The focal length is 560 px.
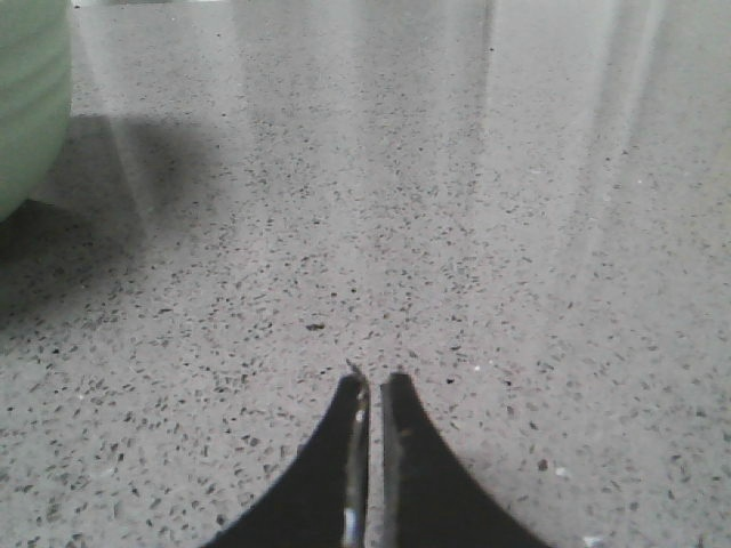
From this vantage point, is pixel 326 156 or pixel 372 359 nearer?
pixel 372 359

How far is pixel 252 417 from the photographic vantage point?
16.0cm

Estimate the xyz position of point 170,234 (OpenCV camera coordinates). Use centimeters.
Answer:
(-8.4, -1.2, 23.5)

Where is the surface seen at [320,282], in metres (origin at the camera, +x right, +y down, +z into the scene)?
(-0.019, 0.008, 0.208)

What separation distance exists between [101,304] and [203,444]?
0.255ft

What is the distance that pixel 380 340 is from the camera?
0.183 metres

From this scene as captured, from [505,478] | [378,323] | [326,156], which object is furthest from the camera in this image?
[326,156]

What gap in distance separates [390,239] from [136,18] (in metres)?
0.434

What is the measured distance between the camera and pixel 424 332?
0.607 feet

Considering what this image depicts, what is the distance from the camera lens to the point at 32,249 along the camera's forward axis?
0.229 metres

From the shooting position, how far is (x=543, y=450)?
0.487 feet

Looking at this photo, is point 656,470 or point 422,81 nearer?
point 656,470

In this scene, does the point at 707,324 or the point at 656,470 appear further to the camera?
the point at 707,324

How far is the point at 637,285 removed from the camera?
0.201 metres

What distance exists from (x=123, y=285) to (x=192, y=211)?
53 mm

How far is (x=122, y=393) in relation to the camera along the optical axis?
0.552 ft

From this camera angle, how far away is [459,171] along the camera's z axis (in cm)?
27.4

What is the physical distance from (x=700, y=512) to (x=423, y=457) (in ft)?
0.306

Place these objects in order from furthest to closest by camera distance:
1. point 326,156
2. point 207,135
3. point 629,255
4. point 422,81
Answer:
1. point 422,81
2. point 207,135
3. point 326,156
4. point 629,255

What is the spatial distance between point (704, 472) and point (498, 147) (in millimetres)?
189

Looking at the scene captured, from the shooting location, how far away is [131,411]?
16.3 centimetres

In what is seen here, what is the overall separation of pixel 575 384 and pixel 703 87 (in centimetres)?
27.9

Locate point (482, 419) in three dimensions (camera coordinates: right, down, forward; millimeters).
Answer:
(31, 44, 157)
